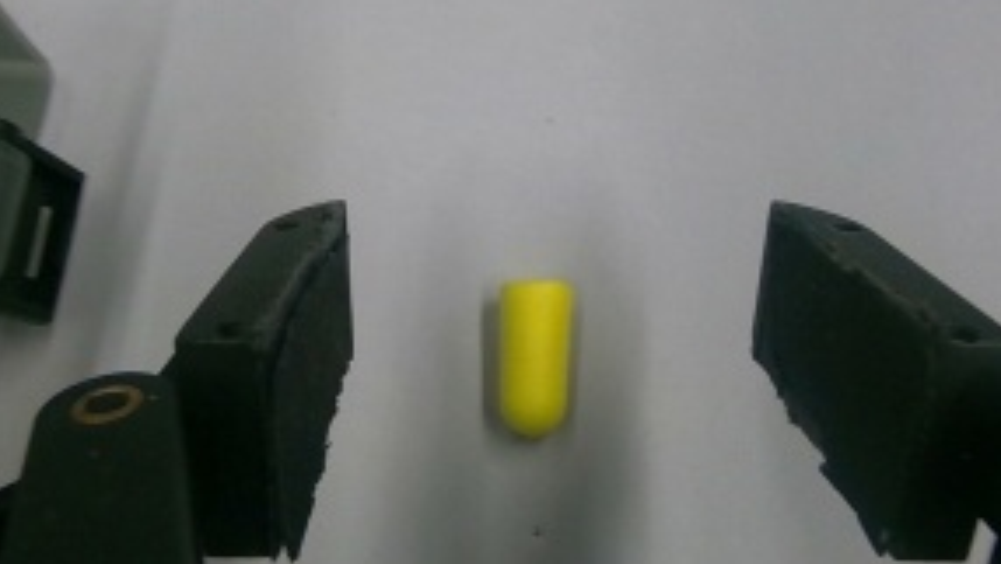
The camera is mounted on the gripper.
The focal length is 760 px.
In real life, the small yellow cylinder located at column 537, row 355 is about 2.5 centimetres long.
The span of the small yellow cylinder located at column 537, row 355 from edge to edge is 1.1 centimetres.
